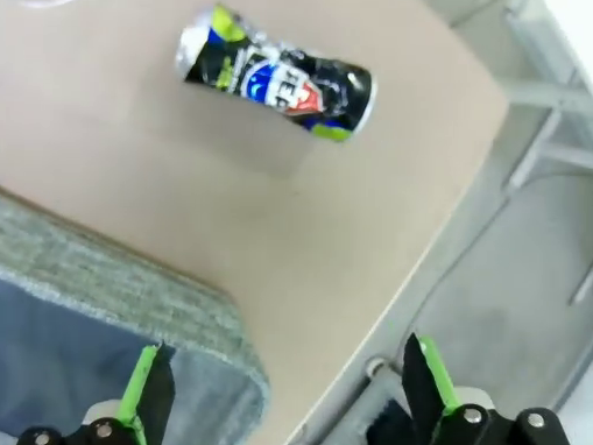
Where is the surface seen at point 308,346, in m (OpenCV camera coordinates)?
(0.010, 0.100, 0.337)

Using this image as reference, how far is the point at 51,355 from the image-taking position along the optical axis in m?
0.26

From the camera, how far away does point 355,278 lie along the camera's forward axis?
0.33m

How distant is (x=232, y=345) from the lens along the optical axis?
23.0 centimetres

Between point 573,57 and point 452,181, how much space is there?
0.774 feet

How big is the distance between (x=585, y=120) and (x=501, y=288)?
2.919 ft

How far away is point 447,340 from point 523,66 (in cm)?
116.7

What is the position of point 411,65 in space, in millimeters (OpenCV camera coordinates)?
(88, -118, 301)

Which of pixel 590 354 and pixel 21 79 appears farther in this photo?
pixel 590 354

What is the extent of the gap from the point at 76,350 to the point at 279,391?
16.9cm

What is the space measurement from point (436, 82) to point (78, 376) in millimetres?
354

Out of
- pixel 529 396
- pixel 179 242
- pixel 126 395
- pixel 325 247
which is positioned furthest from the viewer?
pixel 529 396

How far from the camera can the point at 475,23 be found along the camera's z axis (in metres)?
1.31

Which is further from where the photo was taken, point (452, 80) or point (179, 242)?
point (452, 80)

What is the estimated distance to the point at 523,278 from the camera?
1.81 metres

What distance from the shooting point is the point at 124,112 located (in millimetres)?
244

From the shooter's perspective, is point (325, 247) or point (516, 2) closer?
point (325, 247)

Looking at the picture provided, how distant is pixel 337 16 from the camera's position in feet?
0.89

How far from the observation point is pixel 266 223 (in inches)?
11.65

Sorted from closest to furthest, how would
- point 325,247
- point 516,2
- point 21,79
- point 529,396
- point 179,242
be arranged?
point 21,79 < point 179,242 < point 325,247 < point 516,2 < point 529,396

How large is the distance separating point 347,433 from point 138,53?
61.56 inches

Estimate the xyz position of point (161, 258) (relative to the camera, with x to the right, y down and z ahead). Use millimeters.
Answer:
(-91, 24, 277)

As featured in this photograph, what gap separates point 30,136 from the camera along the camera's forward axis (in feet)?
0.74
